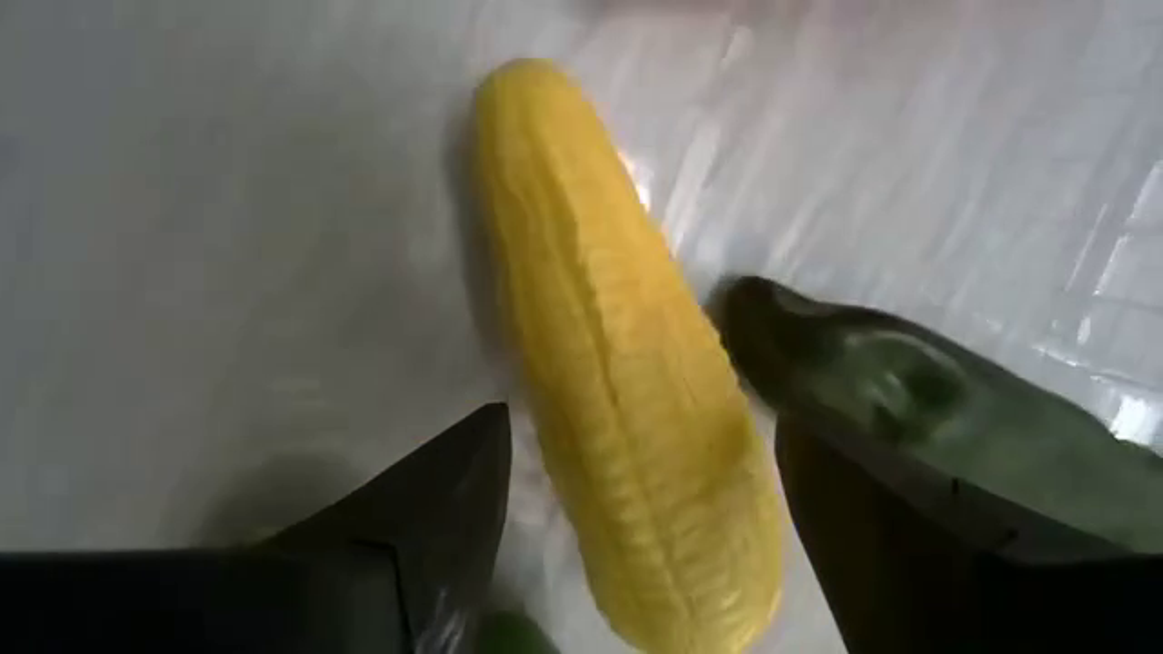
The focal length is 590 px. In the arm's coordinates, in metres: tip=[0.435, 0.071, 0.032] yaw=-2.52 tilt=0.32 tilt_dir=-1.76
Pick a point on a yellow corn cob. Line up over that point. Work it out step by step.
Yellow corn cob: at (600, 366)
Spot straight below the gripper: (641, 429)
Gap right in the picture ≈ -0.009 m
Gap up in the picture ≈ 0.014 m
Picture right, in the arm's axes = (cos(yaw), sin(yaw)) = (cos(-2.52), sin(-2.52)) = (-0.813, -0.582)
Picture up, in the arm's axes = (-sin(yaw), cos(yaw)) = (0.582, -0.813)
Move = gap right * picture right + gap up * picture up = -0.009 * (-0.813, -0.582) + 0.014 * (0.582, -0.813) = (0.015, -0.006) m
Target = tip + move = (0.435, 0.071) + (0.015, -0.006) = (0.450, 0.065) m
Length of the move = sqrt(0.015^2 + (-0.006)^2) = 0.016 m
Lined up before the move (within 0.02 m)? 0.016 < 0.02, so yes
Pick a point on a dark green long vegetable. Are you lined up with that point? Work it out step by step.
Dark green long vegetable: at (909, 389)
Spot straight below the gripper: (641, 429)
Gap right in the picture ≈ 0.060 m
Gap up in the picture ≈ 0.004 m
Picture right, in the arm's axes = (cos(yaw), sin(yaw)) = (cos(-2.52), sin(-2.52)) = (-0.813, -0.582)
Picture up, in the arm's axes = (-sin(yaw), cos(yaw)) = (0.582, -0.813)
Move = gap right * picture right + gap up * picture up = 0.060 * (-0.813, -0.582) + 0.004 * (0.582, -0.813) = (-0.046, -0.038) m
Target = tip + move = (0.435, 0.071) + (-0.046, -0.038) = (0.389, 0.033) m
Length of the move = sqrt((-0.046)^2 + (-0.038)^2) = 0.060 m
Lined up (within 0.02 m)? 0.060 >= 0.02, so no
